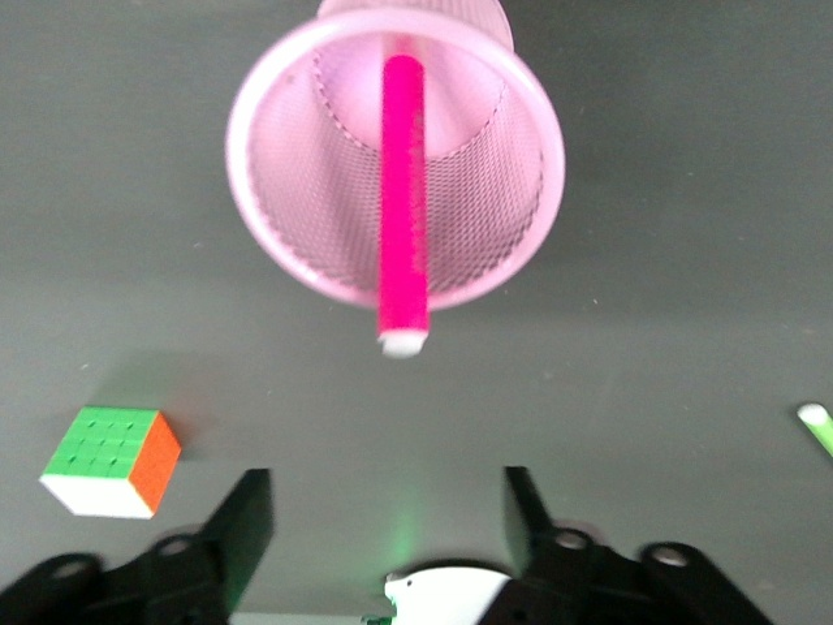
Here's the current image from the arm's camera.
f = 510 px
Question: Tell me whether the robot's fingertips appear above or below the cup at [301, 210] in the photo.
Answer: Below.

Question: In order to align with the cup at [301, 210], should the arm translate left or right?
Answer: Left.

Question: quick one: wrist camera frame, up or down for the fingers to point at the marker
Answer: Up.

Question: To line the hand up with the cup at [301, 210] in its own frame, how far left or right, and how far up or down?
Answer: 29 mm left, 98 mm up.

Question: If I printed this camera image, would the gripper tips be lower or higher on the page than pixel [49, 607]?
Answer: Higher.

